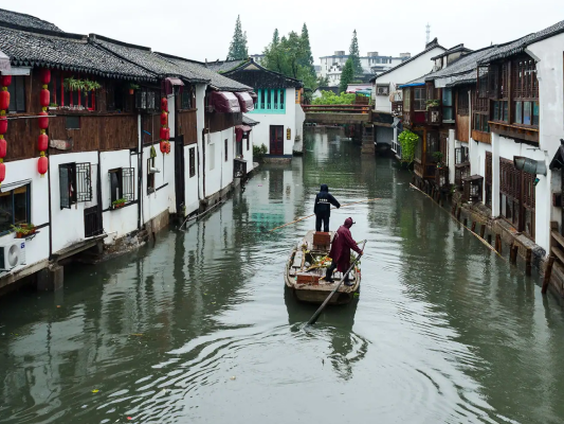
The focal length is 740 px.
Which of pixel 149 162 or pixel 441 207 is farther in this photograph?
pixel 441 207

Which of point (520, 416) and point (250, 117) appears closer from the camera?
point (520, 416)

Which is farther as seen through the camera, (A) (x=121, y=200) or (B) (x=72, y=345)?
(A) (x=121, y=200)

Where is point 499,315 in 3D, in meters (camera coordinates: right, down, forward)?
(5.22, 2.47, 17.80)

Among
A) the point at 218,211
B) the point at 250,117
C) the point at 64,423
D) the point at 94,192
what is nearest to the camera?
the point at 64,423

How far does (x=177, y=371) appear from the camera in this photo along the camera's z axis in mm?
13760

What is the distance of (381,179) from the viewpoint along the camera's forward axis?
4574 cm

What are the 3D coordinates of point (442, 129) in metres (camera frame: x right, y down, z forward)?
(8.36, -4.26, 38.62)

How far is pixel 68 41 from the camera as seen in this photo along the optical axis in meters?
23.1

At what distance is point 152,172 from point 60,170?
21.4ft

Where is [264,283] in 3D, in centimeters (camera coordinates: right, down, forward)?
(-49, 196, 2036)

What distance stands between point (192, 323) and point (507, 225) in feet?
41.6

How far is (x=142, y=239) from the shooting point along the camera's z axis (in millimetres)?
24924

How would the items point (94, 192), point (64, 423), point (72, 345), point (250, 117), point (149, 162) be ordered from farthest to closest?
1. point (250, 117)
2. point (149, 162)
3. point (94, 192)
4. point (72, 345)
5. point (64, 423)

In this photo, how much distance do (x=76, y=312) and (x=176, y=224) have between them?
1172 cm

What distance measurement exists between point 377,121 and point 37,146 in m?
45.7

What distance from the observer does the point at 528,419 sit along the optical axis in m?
12.0

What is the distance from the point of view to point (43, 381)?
1320 centimetres

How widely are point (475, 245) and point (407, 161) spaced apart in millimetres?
22527

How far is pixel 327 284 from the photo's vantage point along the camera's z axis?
17691 millimetres

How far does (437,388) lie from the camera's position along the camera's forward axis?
43.1ft

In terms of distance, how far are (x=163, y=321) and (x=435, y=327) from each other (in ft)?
20.3

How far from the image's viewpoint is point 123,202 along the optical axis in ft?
74.8
